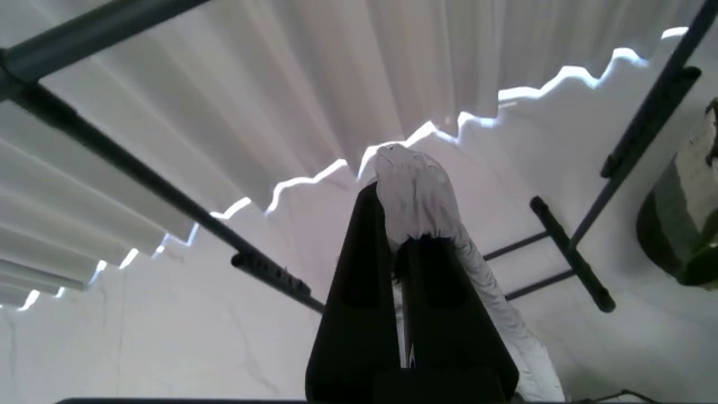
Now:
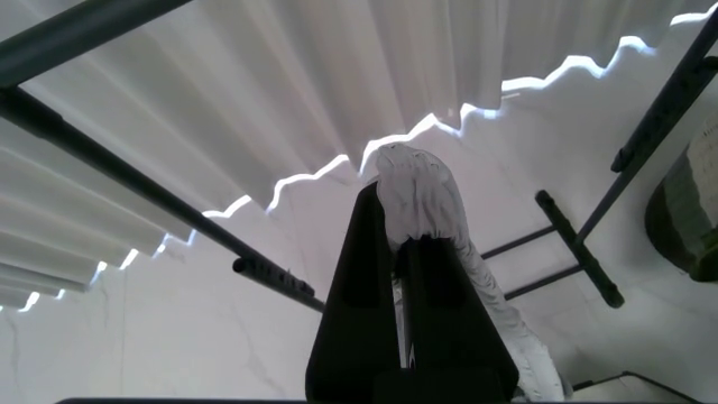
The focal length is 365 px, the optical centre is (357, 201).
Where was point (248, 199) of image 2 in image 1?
[248, 201]
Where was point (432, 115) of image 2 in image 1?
[430, 122]
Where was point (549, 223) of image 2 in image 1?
[543, 229]
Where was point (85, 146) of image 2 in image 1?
[96, 138]
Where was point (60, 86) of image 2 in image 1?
[66, 84]
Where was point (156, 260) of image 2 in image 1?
[155, 261]
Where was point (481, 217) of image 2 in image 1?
[477, 222]
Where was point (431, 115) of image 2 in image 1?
[429, 122]
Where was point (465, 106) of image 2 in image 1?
[462, 114]
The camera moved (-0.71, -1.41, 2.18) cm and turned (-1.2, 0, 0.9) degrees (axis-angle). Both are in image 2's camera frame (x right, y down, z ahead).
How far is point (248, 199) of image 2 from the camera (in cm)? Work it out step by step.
Match in image 1: (248, 201)
Lens distortion: small
Corrected for the turn = (248, 201) rotated by (1.2, 0, -0.9) degrees = (248, 195)
Parallax in y = 195 − 199 = -4 px, too small to triangulate
Depth ≈ 153.7 cm
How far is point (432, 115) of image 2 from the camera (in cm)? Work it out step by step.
Match in image 1: (430, 122)
Lens distortion: small
Corrected for the turn = (430, 122) rotated by (1.2, 0, -0.9) degrees = (429, 113)
Parallax in x = 429 − 432 = -3 px, too small to triangulate
Depth ≈ 143.5 cm
